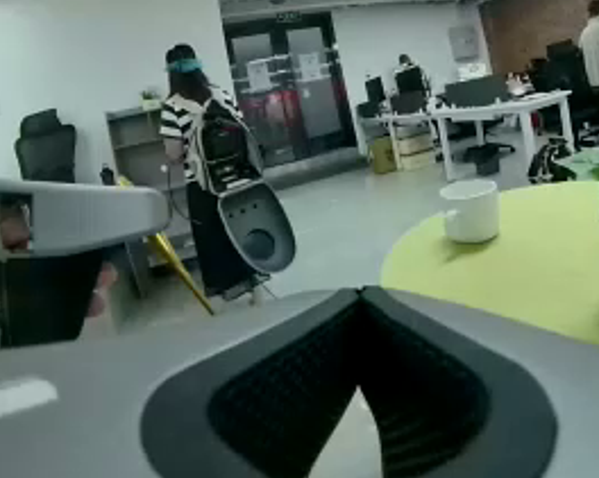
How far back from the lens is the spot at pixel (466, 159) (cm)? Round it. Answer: The spot at pixel (466, 159) sits about 377 cm away.
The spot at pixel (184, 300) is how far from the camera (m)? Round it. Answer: That's 2.39 m.
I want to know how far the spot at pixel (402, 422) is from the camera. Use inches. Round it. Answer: Estimated at 4 in.
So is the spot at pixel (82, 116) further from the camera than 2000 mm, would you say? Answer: Yes.
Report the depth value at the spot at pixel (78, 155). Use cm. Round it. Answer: About 247 cm from the camera.
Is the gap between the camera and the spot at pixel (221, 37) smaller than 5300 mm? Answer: Yes.
